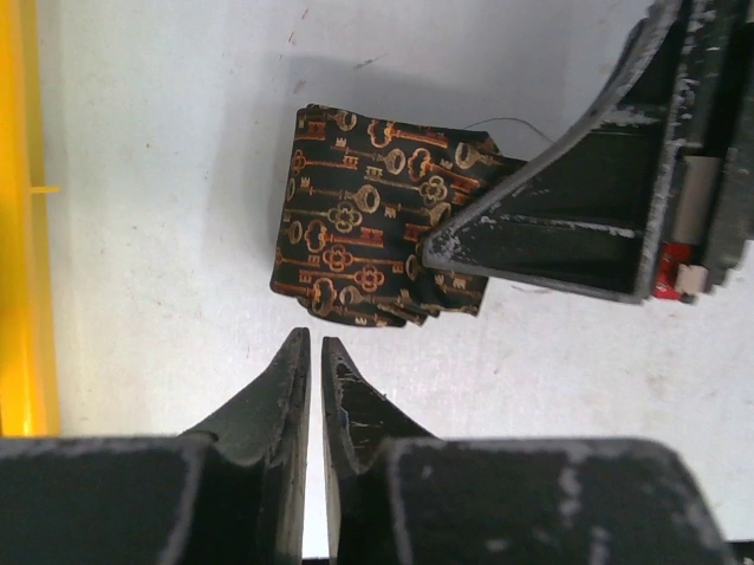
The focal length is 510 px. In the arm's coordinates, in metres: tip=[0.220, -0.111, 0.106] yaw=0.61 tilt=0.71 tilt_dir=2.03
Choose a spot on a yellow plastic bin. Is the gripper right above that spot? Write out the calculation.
Yellow plastic bin: at (19, 413)
Where the gripper would land: (295, 304)
Offset right in the picture: about -0.100 m
Offset up in the picture: about -0.034 m
Picture right, in the arm's axes = (cos(yaw), sin(yaw)) = (cos(0.61), sin(0.61)) = (0.820, 0.573)
Picture up, in the arm's axes = (-sin(yaw), cos(yaw)) = (-0.573, 0.820)
Move = offset right * picture right + offset up * picture up = -0.100 * (0.820, 0.573) + (-0.034) * (-0.573, 0.820) = (-0.063, -0.085) m
Goal = tip + move = (0.220, -0.111) + (-0.063, -0.085) = (0.157, -0.196) m
Distance to move = sqrt((-0.063)^2 + (-0.085)^2) = 0.106 m
Lined up (within 0.02 m)? 0.106 >= 0.02, so no
